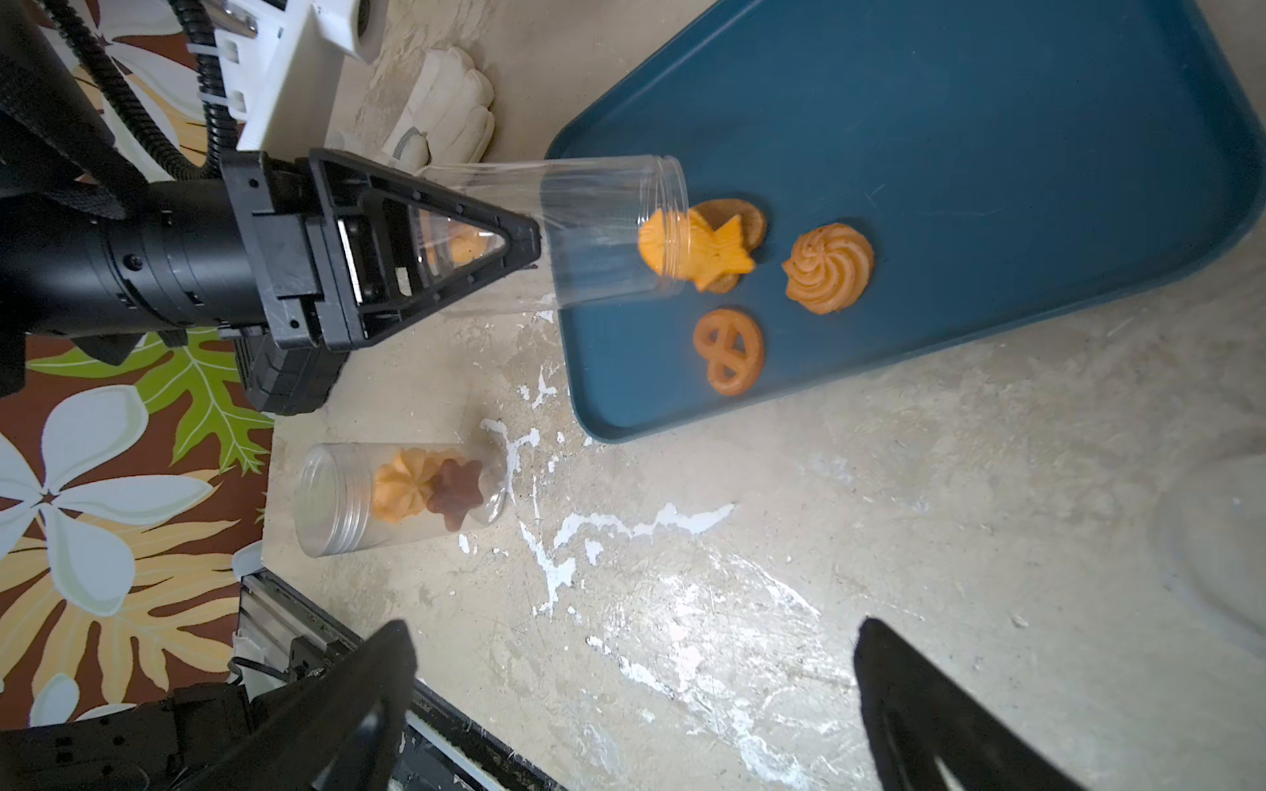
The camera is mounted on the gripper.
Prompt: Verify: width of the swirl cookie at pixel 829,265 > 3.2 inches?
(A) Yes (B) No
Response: (B) No

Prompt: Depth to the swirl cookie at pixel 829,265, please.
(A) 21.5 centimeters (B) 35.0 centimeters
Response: (A) 21.5 centimeters

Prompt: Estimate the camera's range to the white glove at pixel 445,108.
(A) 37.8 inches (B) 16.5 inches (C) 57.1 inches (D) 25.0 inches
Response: (B) 16.5 inches

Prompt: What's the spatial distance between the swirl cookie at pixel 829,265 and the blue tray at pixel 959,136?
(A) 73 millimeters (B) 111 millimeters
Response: (A) 73 millimeters

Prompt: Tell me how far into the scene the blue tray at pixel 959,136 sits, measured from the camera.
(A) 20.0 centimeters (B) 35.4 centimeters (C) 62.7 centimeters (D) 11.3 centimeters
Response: (A) 20.0 centimeters

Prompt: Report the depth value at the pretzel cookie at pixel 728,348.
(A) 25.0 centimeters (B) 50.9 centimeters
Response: (A) 25.0 centimeters

